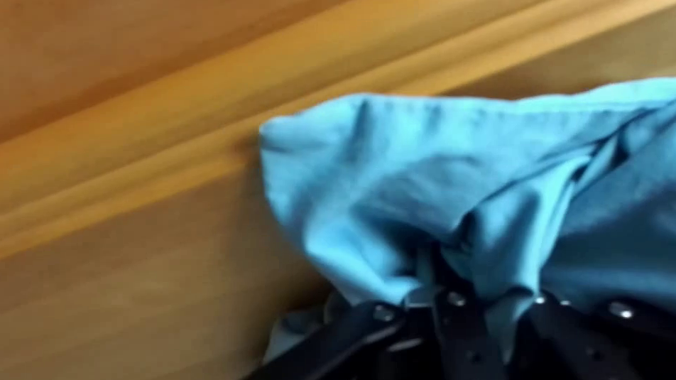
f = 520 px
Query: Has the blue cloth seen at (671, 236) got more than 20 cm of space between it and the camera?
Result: no
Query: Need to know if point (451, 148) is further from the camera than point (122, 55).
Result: no
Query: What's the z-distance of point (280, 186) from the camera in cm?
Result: roughly 13.2 cm
